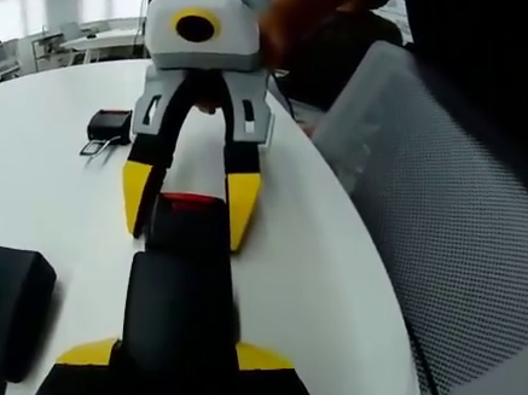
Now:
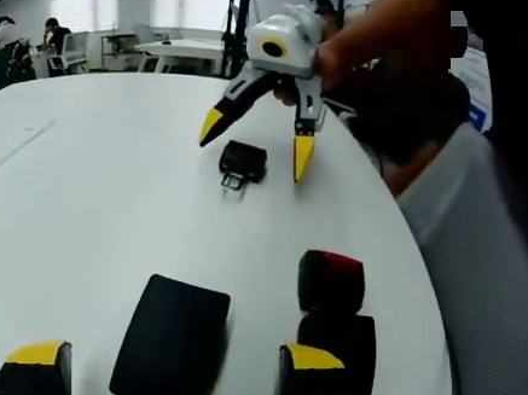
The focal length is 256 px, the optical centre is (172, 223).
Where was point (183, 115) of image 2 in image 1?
[76, 99]
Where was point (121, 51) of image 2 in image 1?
[53, 52]
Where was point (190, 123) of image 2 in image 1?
[80, 105]
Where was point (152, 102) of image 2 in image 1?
[53, 93]
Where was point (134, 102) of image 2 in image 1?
[37, 97]
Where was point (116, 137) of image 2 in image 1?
[10, 132]
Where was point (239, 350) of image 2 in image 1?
[77, 306]
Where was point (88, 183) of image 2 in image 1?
out of view
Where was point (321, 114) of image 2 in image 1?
moved
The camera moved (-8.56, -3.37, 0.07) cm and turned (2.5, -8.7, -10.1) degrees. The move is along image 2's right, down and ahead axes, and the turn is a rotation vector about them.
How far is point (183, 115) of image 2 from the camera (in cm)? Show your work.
Match in image 1: (76, 99)
Lens distortion: too large to triangulate
Depth ≈ 41.4 cm
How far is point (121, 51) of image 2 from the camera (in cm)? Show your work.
Match in image 1: (53, 52)
Lens distortion: too large to triangulate
Depth ≈ 350.6 cm
